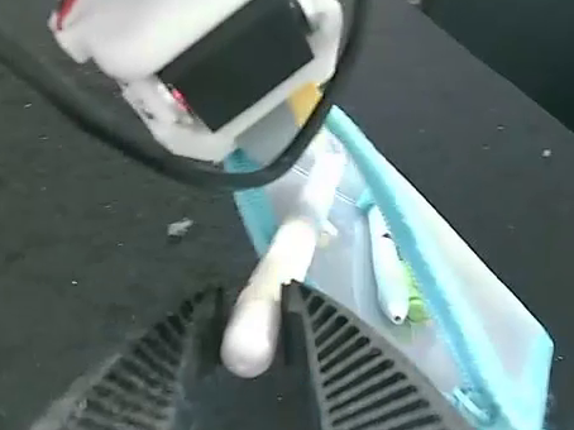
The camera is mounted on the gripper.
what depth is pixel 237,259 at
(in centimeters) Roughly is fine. 30 centimeters.
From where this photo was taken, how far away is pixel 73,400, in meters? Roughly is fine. 0.09 meters.
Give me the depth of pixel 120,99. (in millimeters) 354 millimeters.
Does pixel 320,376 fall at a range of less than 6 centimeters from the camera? No.
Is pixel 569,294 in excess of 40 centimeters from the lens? No.
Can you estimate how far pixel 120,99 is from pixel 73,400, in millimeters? 290 millimeters.
